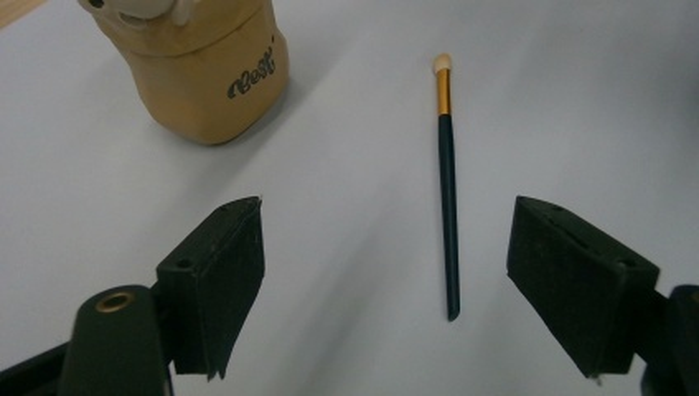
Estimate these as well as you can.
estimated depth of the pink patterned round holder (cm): no pink patterned round holder in view
the brush camera distance (cm): 17.4
the spot at <379, 216> ↔ the spot at <348, 263> distance (cm): 2.8
